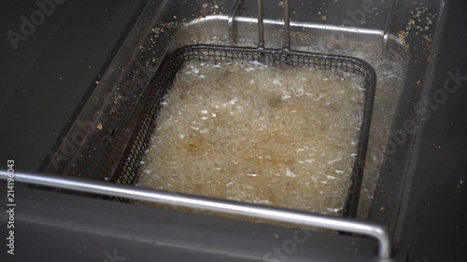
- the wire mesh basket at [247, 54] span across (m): 0.220
